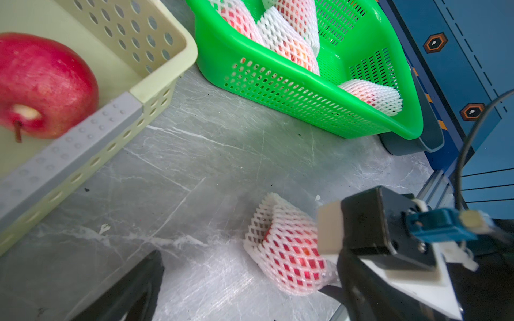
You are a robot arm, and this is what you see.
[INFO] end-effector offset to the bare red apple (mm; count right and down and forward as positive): -121, -77, 48
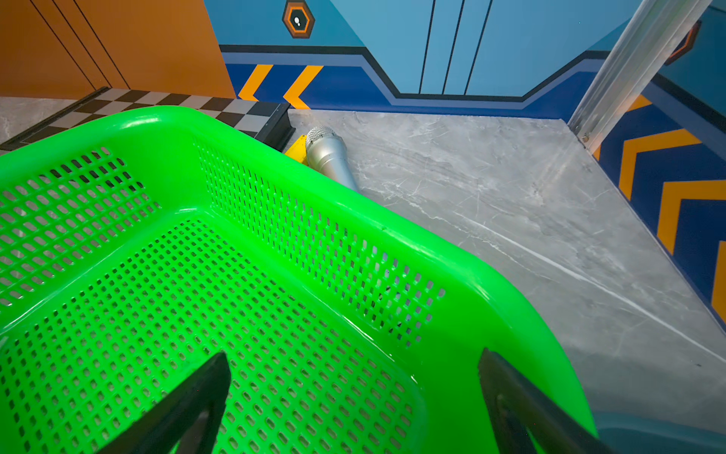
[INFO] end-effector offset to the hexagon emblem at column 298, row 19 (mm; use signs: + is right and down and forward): -86, -168, 387
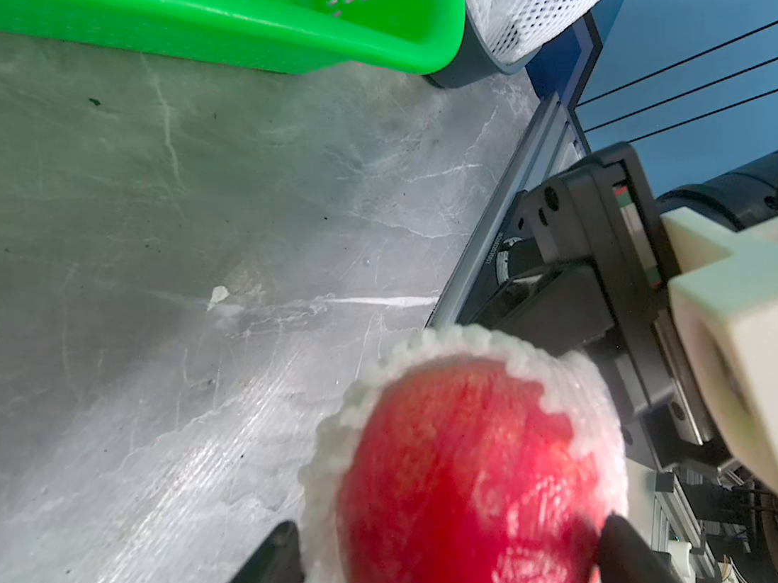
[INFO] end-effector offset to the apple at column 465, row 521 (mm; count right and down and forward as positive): 2, -8, -2
